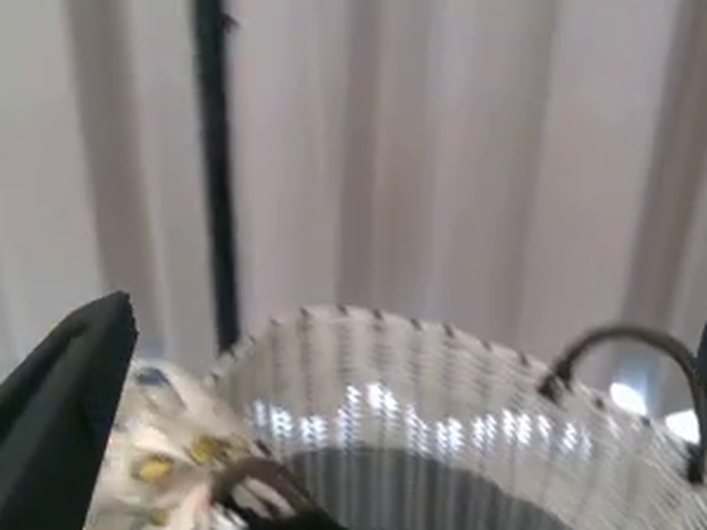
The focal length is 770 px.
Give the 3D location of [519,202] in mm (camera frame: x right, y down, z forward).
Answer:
(243, -92, 1130)

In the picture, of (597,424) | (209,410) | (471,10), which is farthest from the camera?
(471,10)

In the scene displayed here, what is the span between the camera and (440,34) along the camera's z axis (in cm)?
101.1

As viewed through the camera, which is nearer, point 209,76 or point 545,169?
point 209,76

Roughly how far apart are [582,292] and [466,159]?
29.0 centimetres

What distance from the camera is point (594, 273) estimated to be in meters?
1.170

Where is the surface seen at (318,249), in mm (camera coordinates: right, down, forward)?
(-53, -23, 1151)

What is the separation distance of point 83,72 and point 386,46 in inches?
16.27

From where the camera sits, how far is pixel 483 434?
682 millimetres

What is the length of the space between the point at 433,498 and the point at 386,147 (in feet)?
1.753

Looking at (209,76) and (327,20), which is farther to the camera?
(327,20)

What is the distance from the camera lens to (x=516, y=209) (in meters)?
1.133

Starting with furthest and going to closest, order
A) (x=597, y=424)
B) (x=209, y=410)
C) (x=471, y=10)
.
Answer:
(x=471, y=10) → (x=597, y=424) → (x=209, y=410)

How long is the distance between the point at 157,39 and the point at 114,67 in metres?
0.078

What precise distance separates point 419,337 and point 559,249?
1.758 feet

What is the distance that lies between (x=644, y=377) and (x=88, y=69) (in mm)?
992

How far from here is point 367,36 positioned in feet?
3.375

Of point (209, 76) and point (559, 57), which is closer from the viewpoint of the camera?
point (209, 76)

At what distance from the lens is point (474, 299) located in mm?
1192

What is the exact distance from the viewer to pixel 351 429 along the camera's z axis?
735 millimetres

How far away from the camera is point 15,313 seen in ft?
4.033

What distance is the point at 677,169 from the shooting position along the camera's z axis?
1129 millimetres

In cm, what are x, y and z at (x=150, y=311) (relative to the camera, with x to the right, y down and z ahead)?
(-32.0, 7.3, 120.7)
